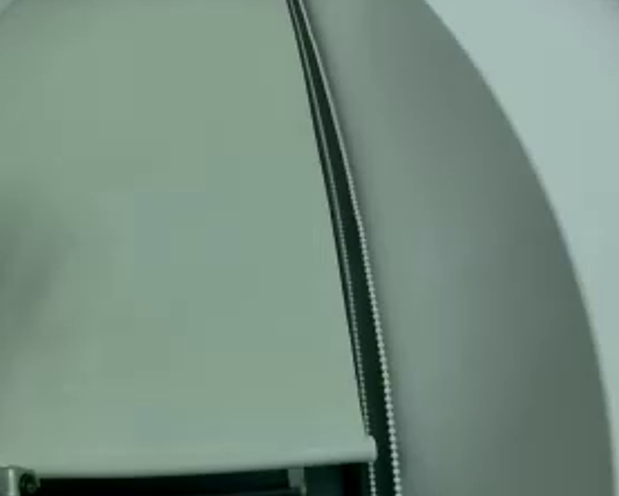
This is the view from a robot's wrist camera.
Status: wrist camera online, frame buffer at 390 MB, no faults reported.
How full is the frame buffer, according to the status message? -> 390 MB
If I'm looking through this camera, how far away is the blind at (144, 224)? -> 0.377m
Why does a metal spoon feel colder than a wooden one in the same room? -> Metal conducts heat away from your hand faster than wood does.
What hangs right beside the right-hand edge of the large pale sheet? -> A beaded chain hangs next to its right-hand edge.
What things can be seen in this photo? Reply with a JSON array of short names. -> ["roller blind", "bead chain", "window", "wall"]
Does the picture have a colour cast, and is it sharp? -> It has a greenish cast and looks rather soft, without crisp detail.
